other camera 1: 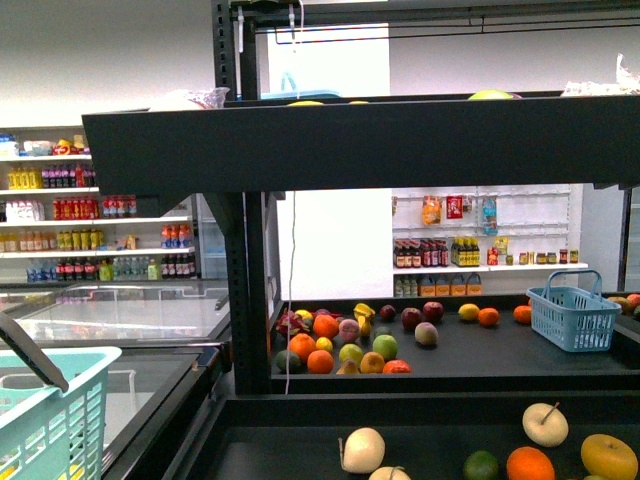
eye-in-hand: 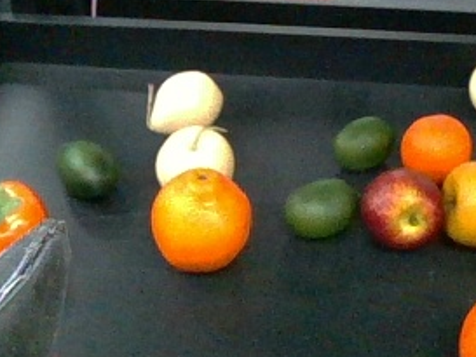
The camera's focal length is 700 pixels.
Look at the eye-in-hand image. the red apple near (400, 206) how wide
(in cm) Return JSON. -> {"estimate_cm": 7.6}
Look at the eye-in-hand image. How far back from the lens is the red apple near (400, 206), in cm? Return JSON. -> {"estimate_cm": 66.5}
